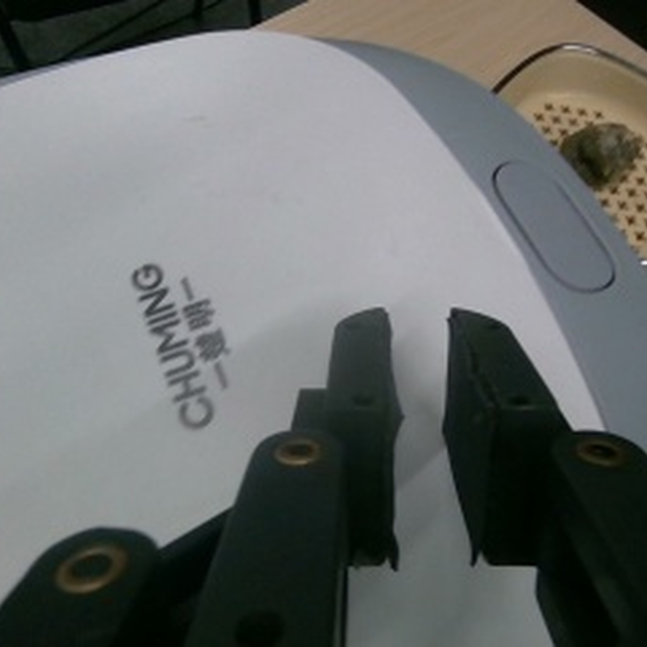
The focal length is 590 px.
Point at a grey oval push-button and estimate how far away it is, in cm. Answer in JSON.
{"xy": [551, 222], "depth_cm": 14.7}
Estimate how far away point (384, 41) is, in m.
0.540
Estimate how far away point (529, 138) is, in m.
0.164
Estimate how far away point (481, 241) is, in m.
0.140
